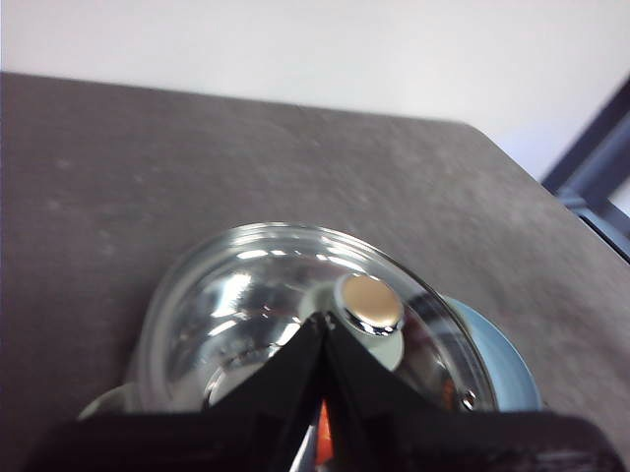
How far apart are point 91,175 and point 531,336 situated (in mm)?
609

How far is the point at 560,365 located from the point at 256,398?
0.633 meters

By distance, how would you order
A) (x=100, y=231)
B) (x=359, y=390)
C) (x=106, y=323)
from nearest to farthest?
(x=359, y=390) → (x=106, y=323) → (x=100, y=231)

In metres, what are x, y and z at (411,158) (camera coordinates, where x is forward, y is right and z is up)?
(0.901, 0.181, 0.157)

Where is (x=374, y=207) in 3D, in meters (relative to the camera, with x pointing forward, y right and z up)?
(0.715, 0.084, 0.046)

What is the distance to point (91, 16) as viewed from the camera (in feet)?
1.999

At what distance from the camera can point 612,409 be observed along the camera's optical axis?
0.578 m

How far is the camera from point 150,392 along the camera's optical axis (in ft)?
0.773

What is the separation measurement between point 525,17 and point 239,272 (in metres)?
0.958

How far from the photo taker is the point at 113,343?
0.391m

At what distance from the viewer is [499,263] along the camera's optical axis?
734 millimetres

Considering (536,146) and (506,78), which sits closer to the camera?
(506,78)

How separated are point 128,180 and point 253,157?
0.198m

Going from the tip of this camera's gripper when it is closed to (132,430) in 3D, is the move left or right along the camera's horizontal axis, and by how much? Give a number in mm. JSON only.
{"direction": "left", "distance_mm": 23}

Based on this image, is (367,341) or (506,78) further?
(506,78)

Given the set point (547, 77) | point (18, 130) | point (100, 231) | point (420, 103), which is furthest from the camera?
point (547, 77)

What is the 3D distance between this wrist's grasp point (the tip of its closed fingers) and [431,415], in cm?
7.7

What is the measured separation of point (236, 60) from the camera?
0.757 meters

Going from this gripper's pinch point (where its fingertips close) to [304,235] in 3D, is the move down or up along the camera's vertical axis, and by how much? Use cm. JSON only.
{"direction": "up", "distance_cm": 2.8}

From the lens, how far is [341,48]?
0.836m

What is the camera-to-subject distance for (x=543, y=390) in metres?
0.556

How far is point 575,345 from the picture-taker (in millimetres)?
649

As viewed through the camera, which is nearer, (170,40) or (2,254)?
(2,254)

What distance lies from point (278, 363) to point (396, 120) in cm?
99.2

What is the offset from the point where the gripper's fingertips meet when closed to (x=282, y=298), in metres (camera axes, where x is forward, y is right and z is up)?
(0.247, -0.034, -0.026)

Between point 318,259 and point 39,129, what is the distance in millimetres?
416

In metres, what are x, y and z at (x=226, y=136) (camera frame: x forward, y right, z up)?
(0.703, -0.150, 0.158)
